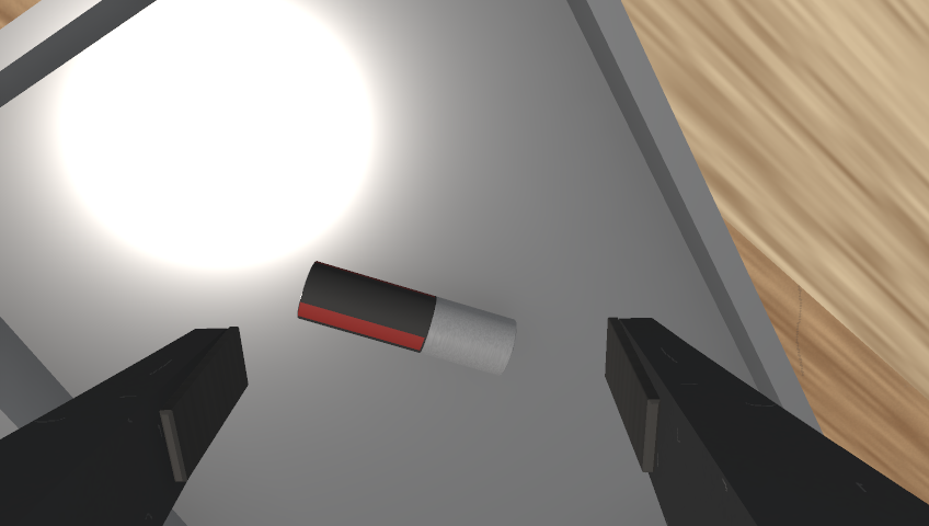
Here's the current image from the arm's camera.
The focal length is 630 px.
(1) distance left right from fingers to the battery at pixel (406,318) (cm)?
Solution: Roughly 1.0 cm to the left for the battery at pixel (406,318).
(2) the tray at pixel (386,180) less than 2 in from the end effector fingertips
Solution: no
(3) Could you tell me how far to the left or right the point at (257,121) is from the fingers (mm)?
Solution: From here, 54 mm to the left.
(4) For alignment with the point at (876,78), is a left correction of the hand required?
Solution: no
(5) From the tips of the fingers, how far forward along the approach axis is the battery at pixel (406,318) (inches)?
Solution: 2.7 in ahead.
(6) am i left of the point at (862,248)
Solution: yes
